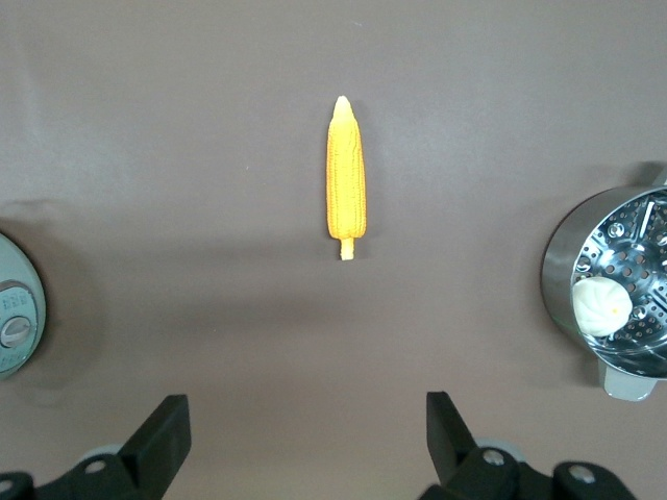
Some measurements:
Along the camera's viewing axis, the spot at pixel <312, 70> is 0.528 m out.
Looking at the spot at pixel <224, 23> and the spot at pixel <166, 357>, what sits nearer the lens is the spot at pixel <224, 23>.
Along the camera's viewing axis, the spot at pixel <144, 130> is 0.549 m out.
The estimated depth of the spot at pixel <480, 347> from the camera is 0.578 m.
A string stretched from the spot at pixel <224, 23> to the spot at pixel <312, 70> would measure 0.129 m.
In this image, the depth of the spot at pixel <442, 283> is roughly 0.566 m.
